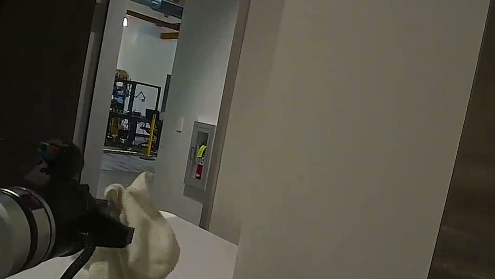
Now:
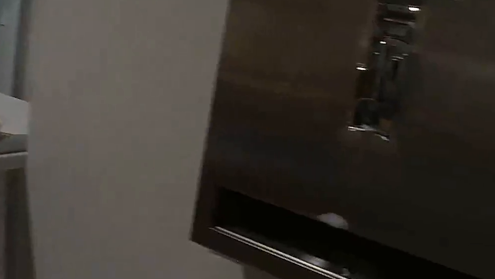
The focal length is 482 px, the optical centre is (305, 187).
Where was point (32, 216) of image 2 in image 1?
out of view
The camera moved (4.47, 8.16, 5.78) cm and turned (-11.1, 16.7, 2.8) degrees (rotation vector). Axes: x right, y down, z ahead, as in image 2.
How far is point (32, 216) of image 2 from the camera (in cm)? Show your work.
Match in image 1: out of view, so can't triangulate
Estimated depth ≈ 53.1 cm
